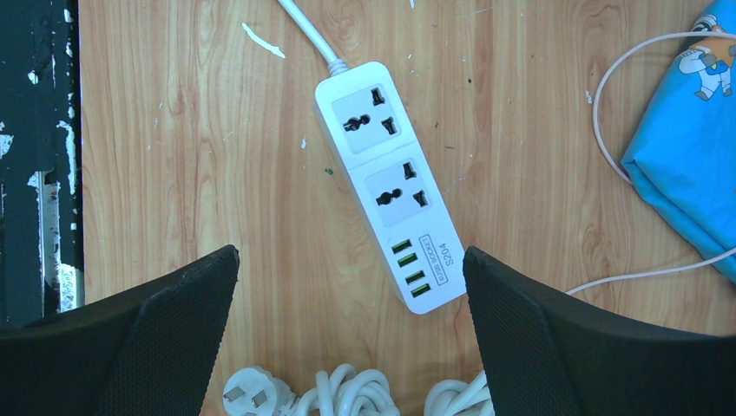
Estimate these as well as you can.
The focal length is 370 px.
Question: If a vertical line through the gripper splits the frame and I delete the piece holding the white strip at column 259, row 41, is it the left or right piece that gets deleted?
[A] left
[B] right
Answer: A

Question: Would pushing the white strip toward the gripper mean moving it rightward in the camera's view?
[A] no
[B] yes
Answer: B

